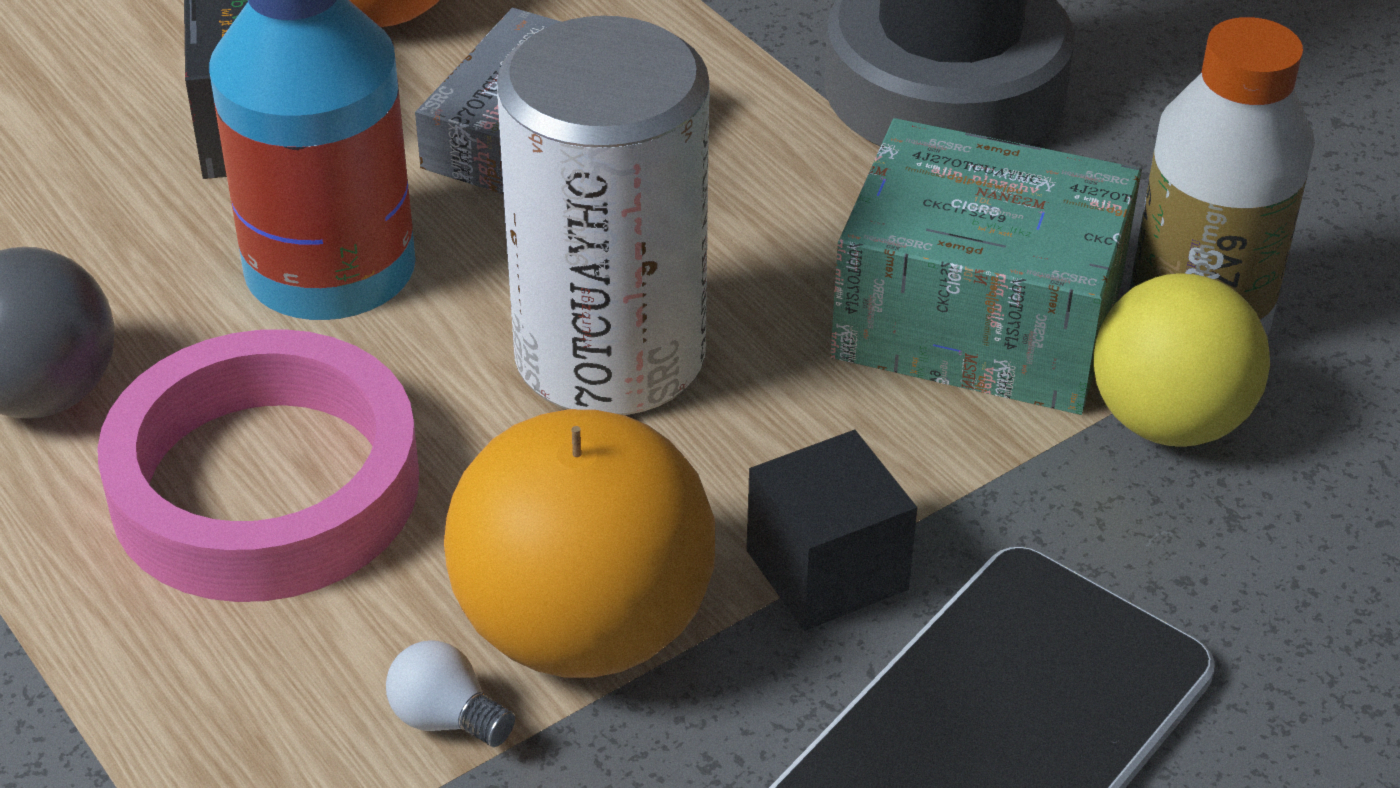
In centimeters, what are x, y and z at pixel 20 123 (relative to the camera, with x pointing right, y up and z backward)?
(-26.2, 10.4, -89.9)

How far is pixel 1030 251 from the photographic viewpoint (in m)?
0.766

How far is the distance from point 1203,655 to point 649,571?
0.173 meters

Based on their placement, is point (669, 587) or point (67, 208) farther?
point (67, 208)

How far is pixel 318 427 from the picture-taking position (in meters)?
0.780

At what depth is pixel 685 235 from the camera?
2.431ft

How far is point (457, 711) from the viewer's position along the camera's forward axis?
672mm

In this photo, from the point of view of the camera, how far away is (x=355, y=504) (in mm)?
721

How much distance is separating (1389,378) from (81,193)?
0.478m

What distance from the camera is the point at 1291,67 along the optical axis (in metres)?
0.738

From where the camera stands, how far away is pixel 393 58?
0.779m

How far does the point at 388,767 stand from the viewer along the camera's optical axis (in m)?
0.679

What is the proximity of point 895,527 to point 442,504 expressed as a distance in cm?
15.1

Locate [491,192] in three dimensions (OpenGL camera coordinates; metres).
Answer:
(-0.078, 0.075, -0.871)

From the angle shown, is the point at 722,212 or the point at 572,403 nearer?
the point at 572,403

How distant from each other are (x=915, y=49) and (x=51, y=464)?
34.9 centimetres

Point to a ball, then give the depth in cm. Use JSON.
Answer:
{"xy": [49, 332], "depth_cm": 74.6}
